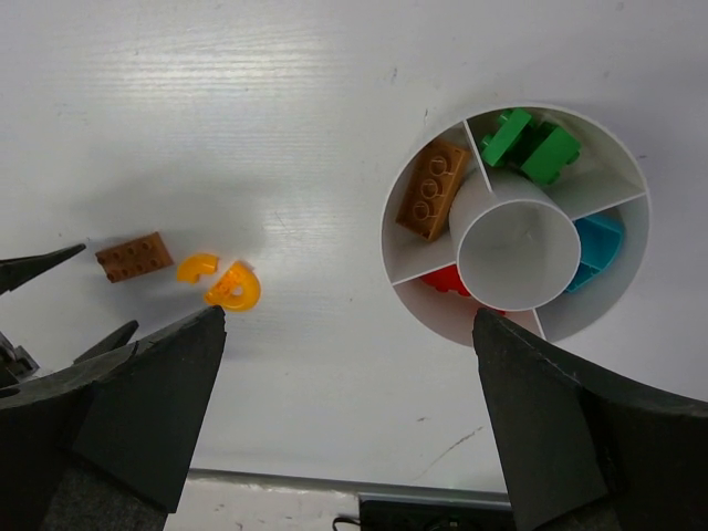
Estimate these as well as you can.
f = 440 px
Operator: If one arm comes in from the left edge of the photo and another from the right, which arm is nearer to the white bowl at column 519, row 254, left or right?
Robot: Right
Operator: If the robot finishes with the teal brick at column 597, row 249 and moves on to the red brick at column 448, row 282, is its sideways motion in the image to the right or left?
Robot: Left
Operator: Project the centers of the red brick at column 448, row 282 and the teal brick at column 597, row 249 onto the image's horizontal axis. Which end of the resulting interval, right or left, comes from the red brick at column 448, row 282?
Robot: Left
